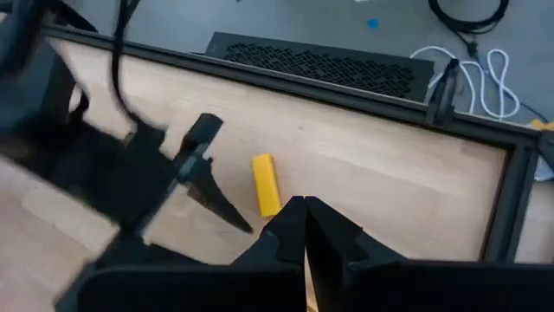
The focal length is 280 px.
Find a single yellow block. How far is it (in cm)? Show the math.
Pixel: (266, 184)
Endpoints: (254, 187), (277, 183)
Apparent size = √((277 - 254)² + (187 - 183)²) = 23 px
Physical size ≈ 2.8 cm
Depth = focal length × physical size / apparent size = 280 × 2.8 / 23 = 34.1 cm
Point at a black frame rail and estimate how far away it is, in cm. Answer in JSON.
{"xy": [299, 87], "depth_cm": 36.2}
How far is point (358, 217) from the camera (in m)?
0.31
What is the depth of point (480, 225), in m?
0.28
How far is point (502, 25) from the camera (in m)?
1.14
